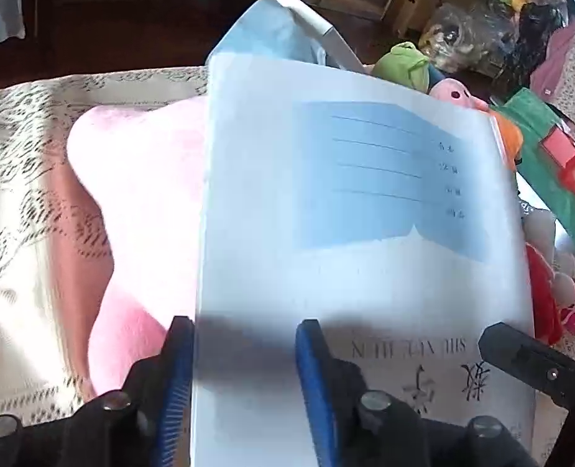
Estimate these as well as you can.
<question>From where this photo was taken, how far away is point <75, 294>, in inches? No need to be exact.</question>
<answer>7 in</answer>
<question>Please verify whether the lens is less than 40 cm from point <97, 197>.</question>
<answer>yes</answer>
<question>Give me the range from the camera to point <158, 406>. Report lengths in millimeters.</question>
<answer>74 mm</answer>
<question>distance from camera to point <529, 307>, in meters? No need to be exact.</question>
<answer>0.17 m</answer>
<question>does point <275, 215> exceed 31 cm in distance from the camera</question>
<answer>no</answer>
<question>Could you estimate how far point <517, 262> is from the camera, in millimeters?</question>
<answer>174 mm</answer>
